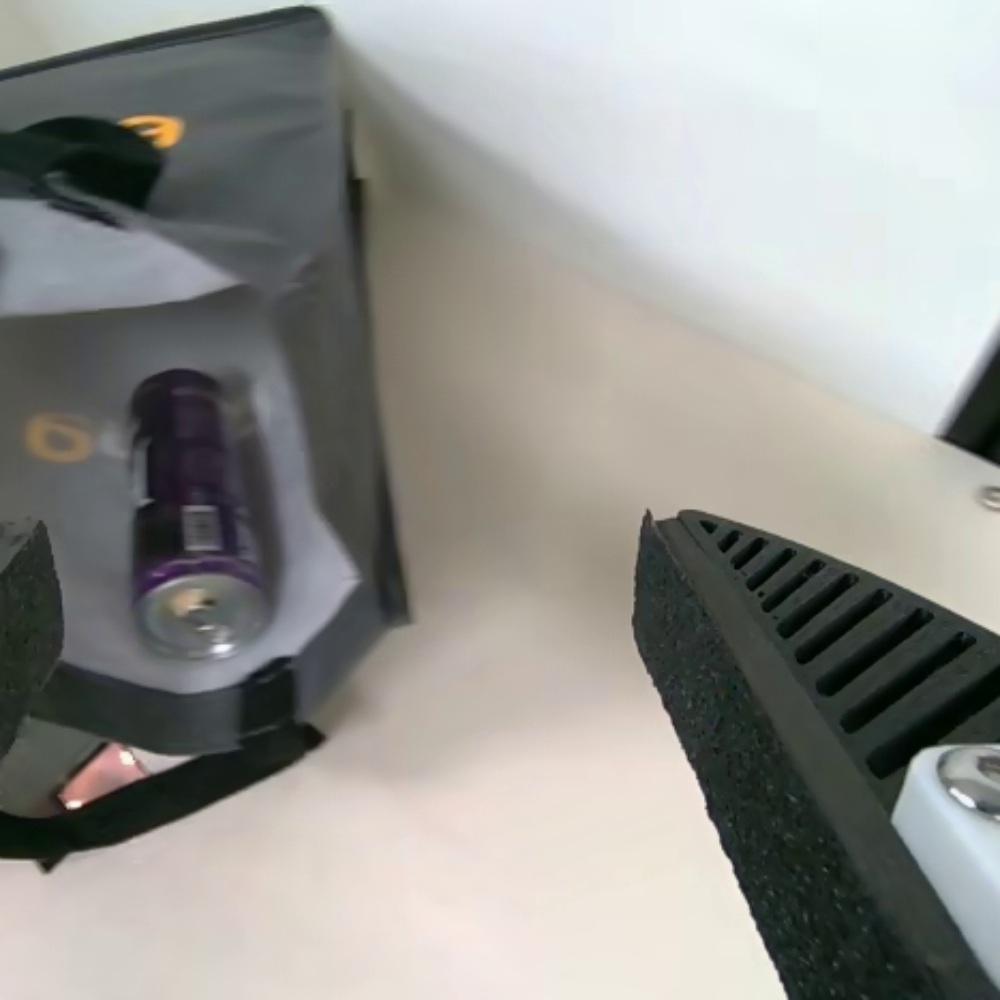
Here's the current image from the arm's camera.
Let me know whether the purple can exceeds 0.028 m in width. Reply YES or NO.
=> YES.
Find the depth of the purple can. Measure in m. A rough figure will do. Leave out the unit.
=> 0.35
